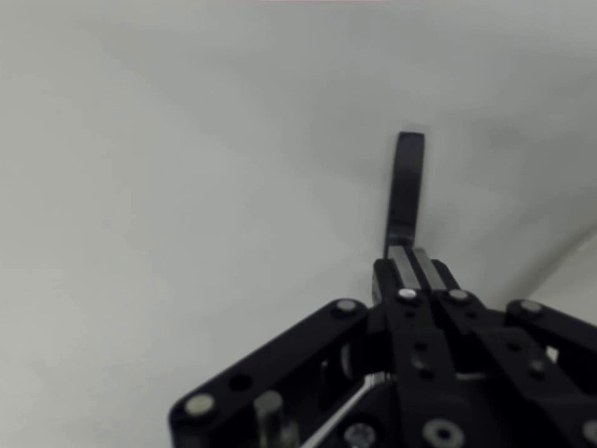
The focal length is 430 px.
Which object lies further away from the lens, the dark utensil near (406, 181) or the surface at (467, 427)?
1. the surface at (467, 427)
2. the dark utensil near (406, 181)
Answer:
2
Okay, the surface at (417, 391) versus the surface at (51, 33): which one's closer to the camera?
1. the surface at (417, 391)
2. the surface at (51, 33)
Answer:
1
Can you tell how far the surface at (250, 187) is from the camera?
1. 174 mm
2. 299 mm
3. 512 mm
4. 876 mm
Answer:
1
The surface at (494, 271) — depth?
1. 99 mm
2. 169 mm
Answer:
2
Please compare the surface at (505, 116) and the surface at (113, 198) and say which is nearer to the camera.
1. the surface at (505, 116)
2. the surface at (113, 198)
Answer:
1
